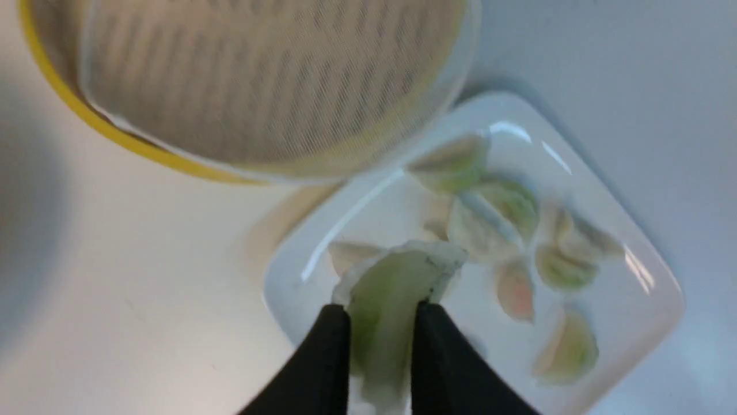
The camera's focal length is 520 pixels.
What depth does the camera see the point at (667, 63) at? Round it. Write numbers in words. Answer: sixteen inches
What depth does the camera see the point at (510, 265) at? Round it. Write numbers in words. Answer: fifteen inches
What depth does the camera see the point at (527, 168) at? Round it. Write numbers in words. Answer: fifteen inches
